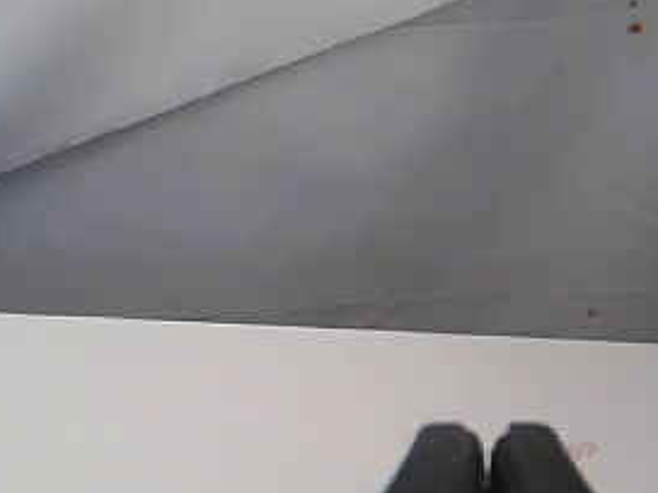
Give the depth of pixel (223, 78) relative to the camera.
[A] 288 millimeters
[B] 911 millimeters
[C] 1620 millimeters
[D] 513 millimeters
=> B
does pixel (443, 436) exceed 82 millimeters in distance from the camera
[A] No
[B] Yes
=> B
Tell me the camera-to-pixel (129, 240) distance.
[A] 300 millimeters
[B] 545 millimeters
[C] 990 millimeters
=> C
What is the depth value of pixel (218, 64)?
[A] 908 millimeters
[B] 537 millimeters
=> A
